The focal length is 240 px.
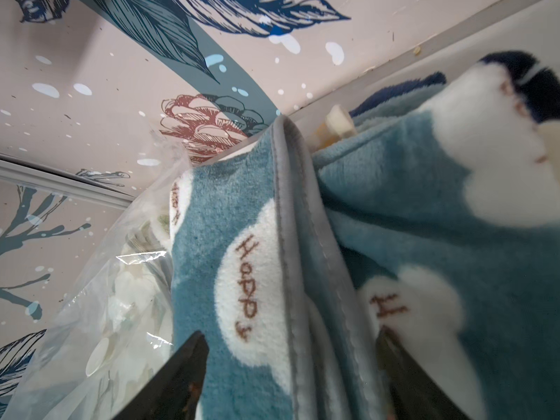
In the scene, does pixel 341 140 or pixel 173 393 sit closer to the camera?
pixel 173 393

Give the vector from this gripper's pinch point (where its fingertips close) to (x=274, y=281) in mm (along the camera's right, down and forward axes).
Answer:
(-6, -19, 13)

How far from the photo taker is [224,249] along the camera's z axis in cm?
14.3

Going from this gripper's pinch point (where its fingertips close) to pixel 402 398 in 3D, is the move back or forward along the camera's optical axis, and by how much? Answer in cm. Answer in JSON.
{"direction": "back", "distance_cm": 2.3}

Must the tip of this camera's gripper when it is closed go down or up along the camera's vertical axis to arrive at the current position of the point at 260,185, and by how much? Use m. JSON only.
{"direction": "up", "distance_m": 0.063}

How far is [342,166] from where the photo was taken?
124mm

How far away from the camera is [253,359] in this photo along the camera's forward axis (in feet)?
0.34

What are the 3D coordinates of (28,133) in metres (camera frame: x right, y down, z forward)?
(-0.516, -0.147, 0.498)

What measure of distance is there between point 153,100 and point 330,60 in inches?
11.39

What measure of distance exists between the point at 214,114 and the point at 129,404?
40.1cm

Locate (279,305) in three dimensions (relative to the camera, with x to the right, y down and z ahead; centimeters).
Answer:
(0.0, 3.8, 10.3)

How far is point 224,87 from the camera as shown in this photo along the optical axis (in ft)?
1.16

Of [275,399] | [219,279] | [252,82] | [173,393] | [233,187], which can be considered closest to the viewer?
[173,393]

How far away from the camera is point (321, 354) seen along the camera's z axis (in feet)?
0.31

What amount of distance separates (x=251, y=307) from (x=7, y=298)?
2.571ft

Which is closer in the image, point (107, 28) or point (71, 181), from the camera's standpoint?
point (107, 28)

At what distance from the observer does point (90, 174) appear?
65.5 centimetres

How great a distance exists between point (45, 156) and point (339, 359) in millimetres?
777

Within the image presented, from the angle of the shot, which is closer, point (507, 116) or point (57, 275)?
point (507, 116)

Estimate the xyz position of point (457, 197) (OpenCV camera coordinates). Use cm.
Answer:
(6.9, -0.4, 8.9)

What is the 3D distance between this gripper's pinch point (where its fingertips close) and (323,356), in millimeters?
15

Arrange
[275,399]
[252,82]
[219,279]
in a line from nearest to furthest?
[275,399]
[219,279]
[252,82]

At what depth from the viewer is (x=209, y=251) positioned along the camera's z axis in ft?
0.50

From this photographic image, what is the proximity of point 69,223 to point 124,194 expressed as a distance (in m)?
0.15

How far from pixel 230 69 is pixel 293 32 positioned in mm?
100

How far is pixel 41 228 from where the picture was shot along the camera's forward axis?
2.053 feet

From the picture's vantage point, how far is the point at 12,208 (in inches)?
23.30
